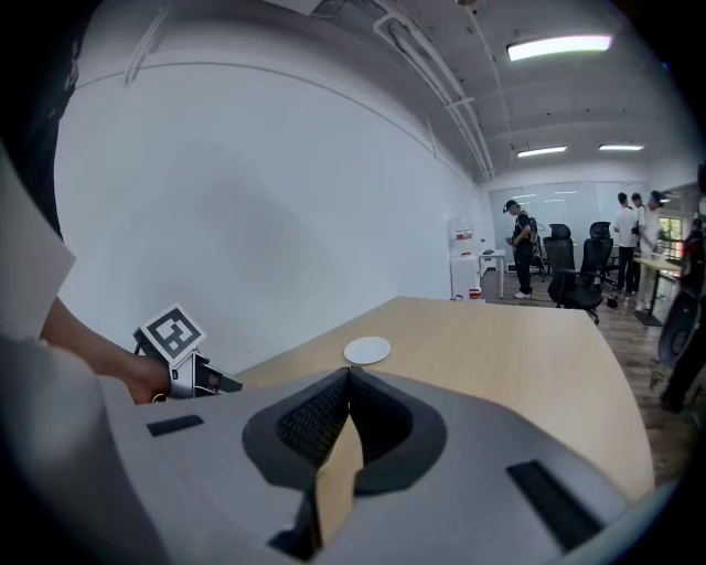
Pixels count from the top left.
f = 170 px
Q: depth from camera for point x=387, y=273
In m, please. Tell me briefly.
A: About 0.976 meters from the camera.
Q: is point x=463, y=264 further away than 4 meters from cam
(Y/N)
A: N
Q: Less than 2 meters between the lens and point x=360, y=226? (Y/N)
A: Y
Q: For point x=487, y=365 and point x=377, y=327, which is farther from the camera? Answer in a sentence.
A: Point x=377, y=327 is the more distant one.
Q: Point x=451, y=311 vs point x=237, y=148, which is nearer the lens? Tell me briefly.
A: Point x=237, y=148, I think.
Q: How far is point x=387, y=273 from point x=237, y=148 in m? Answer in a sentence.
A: It comes to 0.931 meters.
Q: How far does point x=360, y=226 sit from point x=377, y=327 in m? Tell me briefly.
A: 0.497 meters
